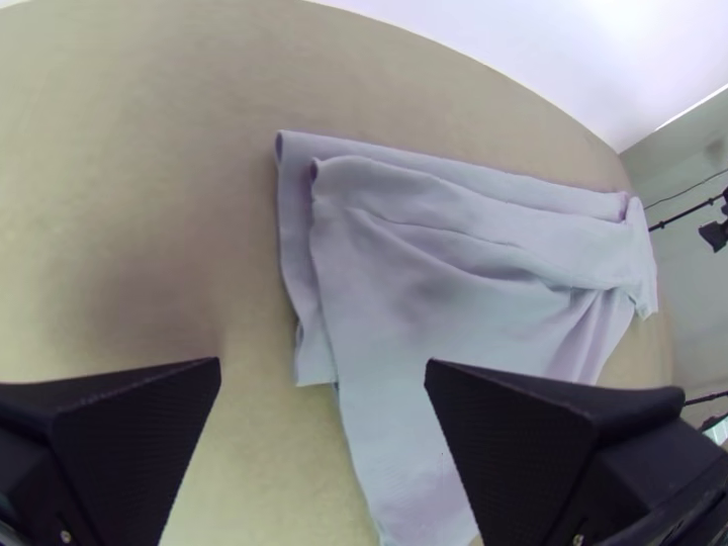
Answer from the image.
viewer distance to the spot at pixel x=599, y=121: 0.568 meters
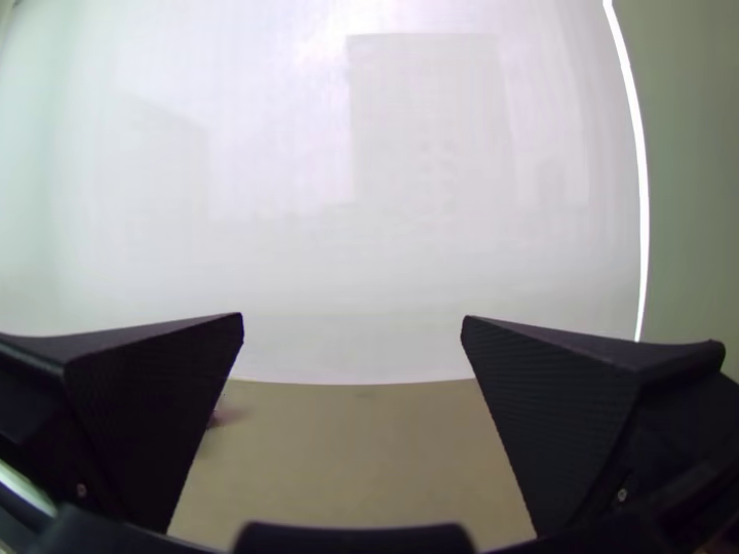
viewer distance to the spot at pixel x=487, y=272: 0.583 meters
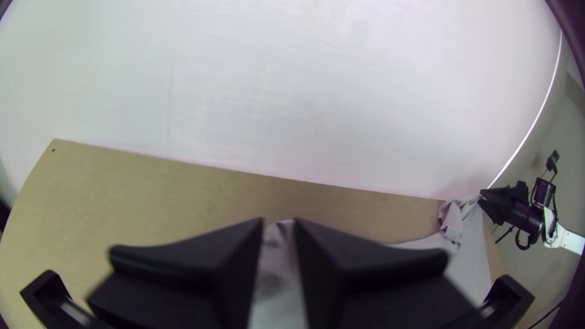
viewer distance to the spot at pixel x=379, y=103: 0.261 meters
